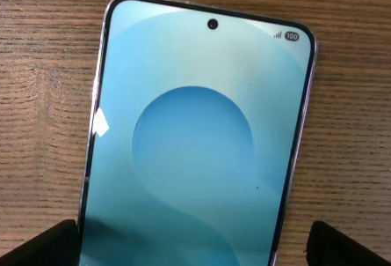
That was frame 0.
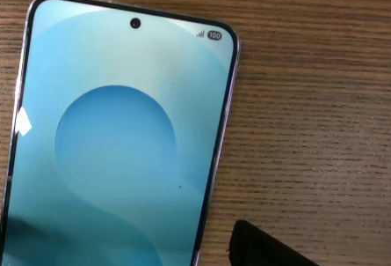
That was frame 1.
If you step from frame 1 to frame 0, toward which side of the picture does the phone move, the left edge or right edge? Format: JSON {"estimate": "right edge"}
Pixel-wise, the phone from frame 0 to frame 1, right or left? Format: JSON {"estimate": "left"}
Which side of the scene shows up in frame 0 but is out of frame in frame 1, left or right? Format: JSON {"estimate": "left"}
